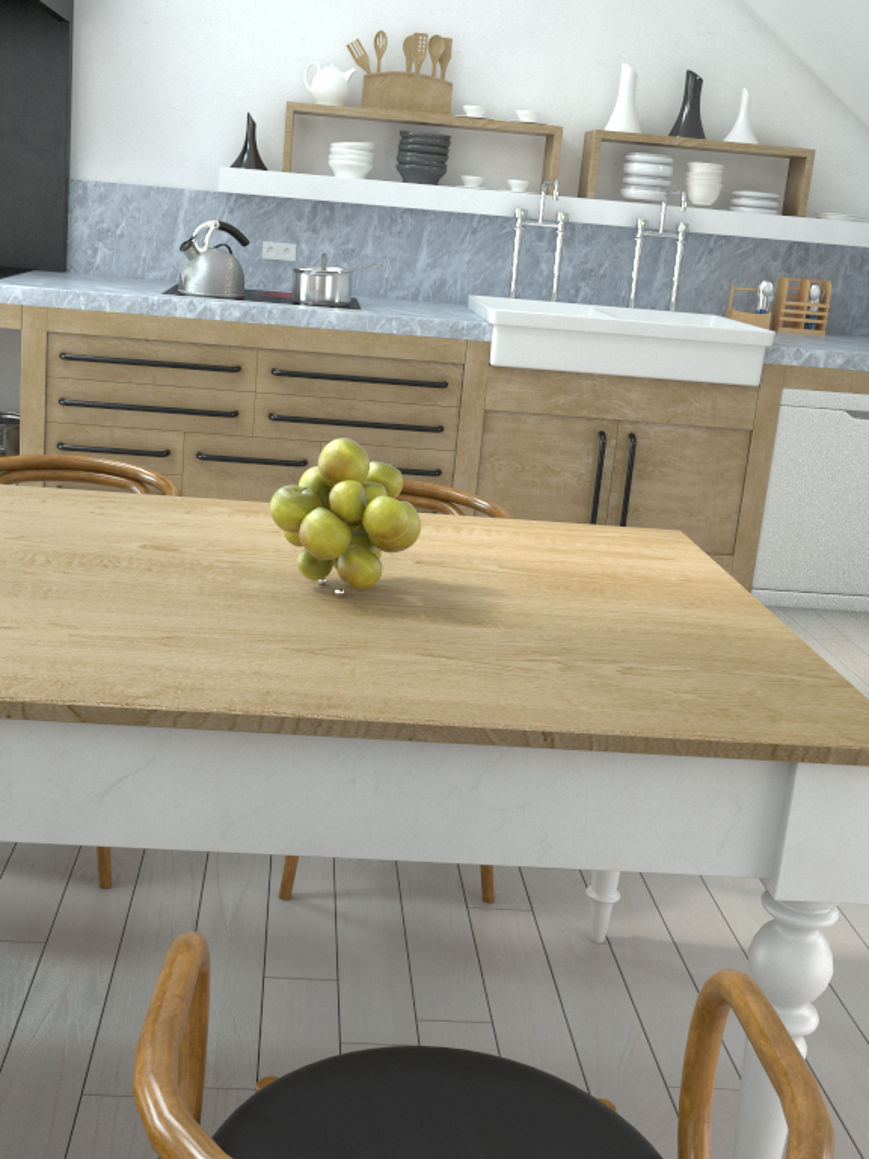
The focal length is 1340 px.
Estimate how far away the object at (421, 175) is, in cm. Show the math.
Edges: (396, 169), (445, 169)
Actual size ~ 19.8 cm
Size in the image = 445 - 396 = 49 px
Depth = focal length * actual size / size in the image = 1340 * 19.8 / 49 = 541.5 cm
